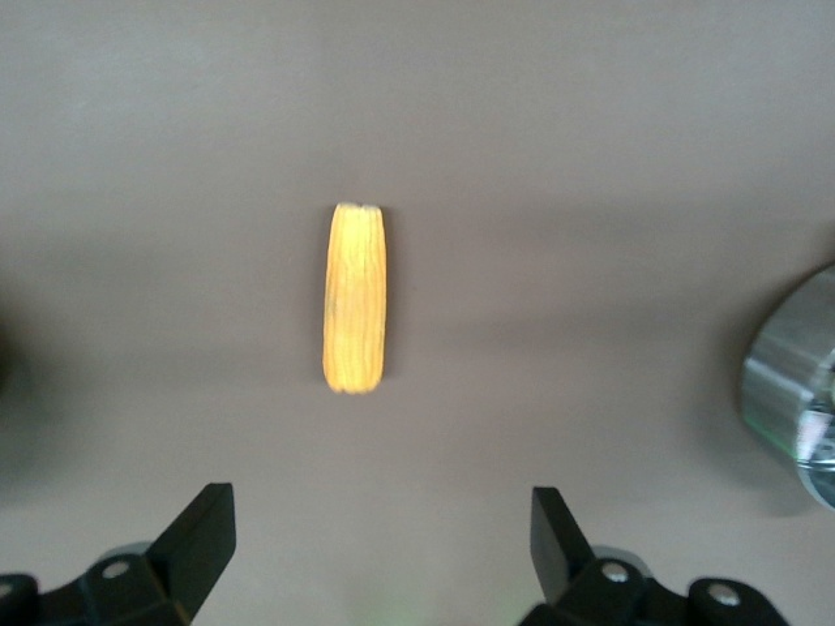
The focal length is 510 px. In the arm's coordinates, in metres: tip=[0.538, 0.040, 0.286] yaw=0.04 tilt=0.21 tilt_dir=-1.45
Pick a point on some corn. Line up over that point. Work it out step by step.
Corn: pixel (355, 283)
Going straight down, the gripper lands at: (398, 279)
Offset right in the image ≈ -0.032 m
Offset up in the image ≈ 0.009 m
Image right, in the arm's axes = (cos(yaw), sin(yaw)) = (cos(0.04), sin(0.04)) = (0.999, 0.040)
Image up, in the arm's axes = (-sin(yaw), cos(yaw)) = (-0.040, 0.999)
Move = offset right * image right + offset up * image up = -0.032 * (0.999, 0.040) + 0.009 * (-0.040, 0.999) = (-0.032, 0.008) m
Target = tip + move = (0.538, 0.040) + (-0.032, 0.008) = (0.506, 0.048) m
Length of the move = sqrt((-0.032)^2 + 0.008^2) = 0.033 m
Lined up already (within 0.02 m)? 0.033 >= 0.02, so no
